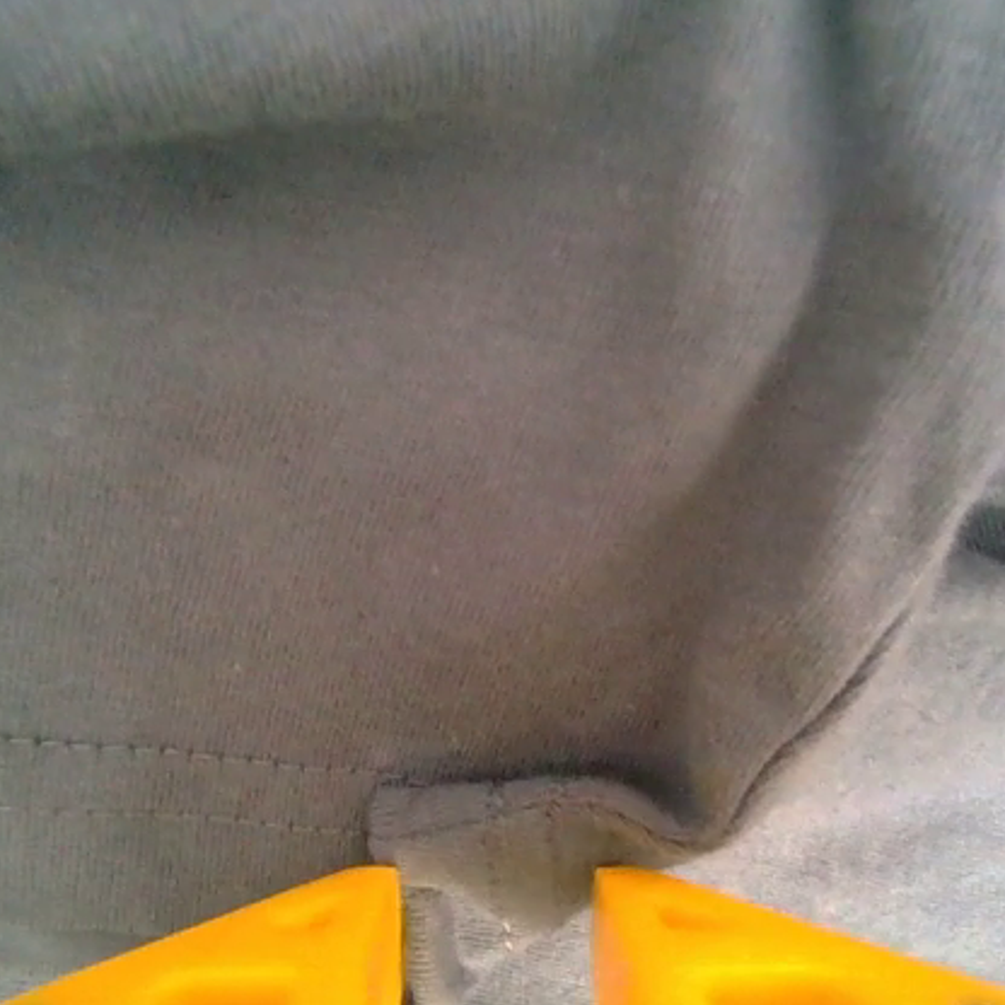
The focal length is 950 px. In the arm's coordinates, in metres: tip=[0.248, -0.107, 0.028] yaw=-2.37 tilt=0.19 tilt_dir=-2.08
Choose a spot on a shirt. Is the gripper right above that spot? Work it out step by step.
Shirt: at (503, 849)
Going straight down, the gripper lands at: (496, 917)
Offset right in the image ~ 0.001 m
Offset up in the image ~ 0.009 m
Image right, in the arm's axes = (cos(yaw), sin(yaw)) = (cos(-2.37), sin(-2.37)) = (-0.717, -0.697)
Image up, in the arm's axes = (-sin(yaw), cos(yaw)) = (0.697, -0.717)
Move = offset right * image right + offset up * image up = 0.001 * (-0.717, -0.697) + 0.009 * (0.697, -0.717) = (0.006, -0.007) m
Goal = tip + move = (0.248, -0.107) + (0.006, -0.007) = (0.254, -0.114) m
Length of the move = sqrt(0.006**2 + (-0.007)**2) = 0.009 m
Lined up (within 0.02 m)? 0.009 < 0.02, so yes
